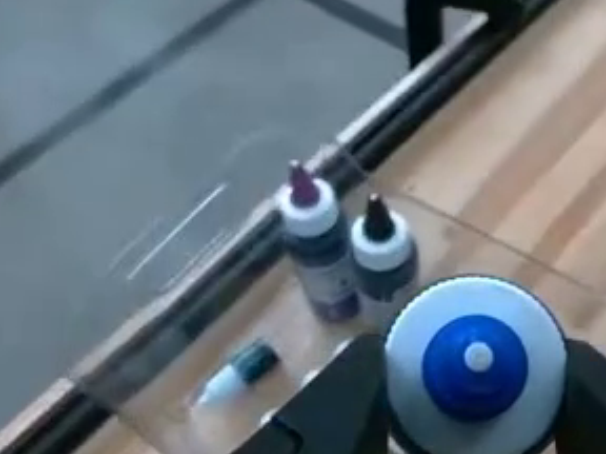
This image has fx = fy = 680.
How far is the blue-capped bottle located at (474, 375) from me, looking through this camera in centimeters? Digits only.
9

Looking at this photo, what's the depth of the spot at pixel (581, 125) in centimeters? Digits only.
47

If I'm looking through this camera, how far away is the spot at pixel (74, 158) in centimeters? Digits only.
188

For this image, determine the depth of the spot at pixel (449, 299). I need it in centimeters. Digits only.
10

